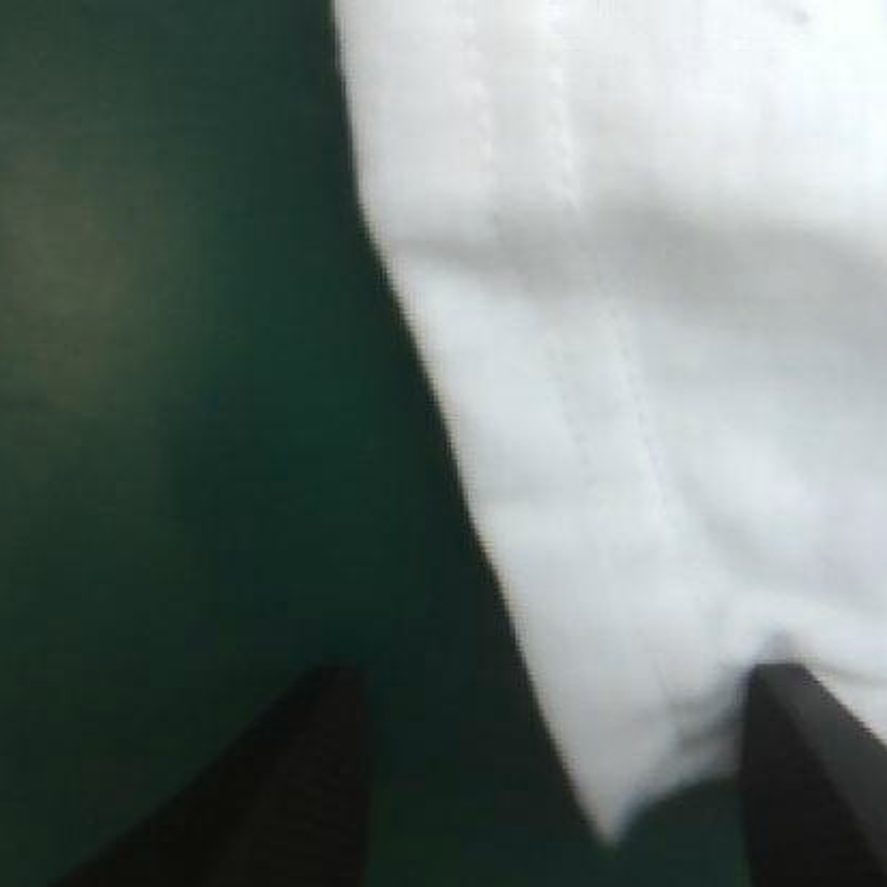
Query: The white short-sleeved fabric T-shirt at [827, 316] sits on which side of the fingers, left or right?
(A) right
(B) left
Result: A
